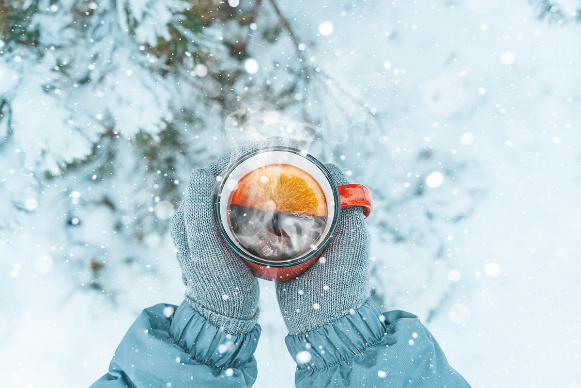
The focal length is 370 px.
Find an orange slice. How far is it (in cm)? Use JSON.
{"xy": [281, 191], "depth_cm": 27.7}
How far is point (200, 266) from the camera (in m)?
0.310
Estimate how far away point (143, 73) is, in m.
0.412
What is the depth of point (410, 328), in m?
0.307
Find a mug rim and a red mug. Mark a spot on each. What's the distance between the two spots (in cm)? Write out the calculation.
Mug rim: pixel (274, 262), depth ~ 25.4 cm
Red mug: pixel (282, 210), depth ~ 27.5 cm
Gap across the image ~ 3.4 cm
Depth gap = 27.5 - 25.4 = 2.1 cm
Distance = sqrt(gap across the image**2 + depth gap**2) = sqrt(3.4**2 + 2.1**2) = 4.0 cm
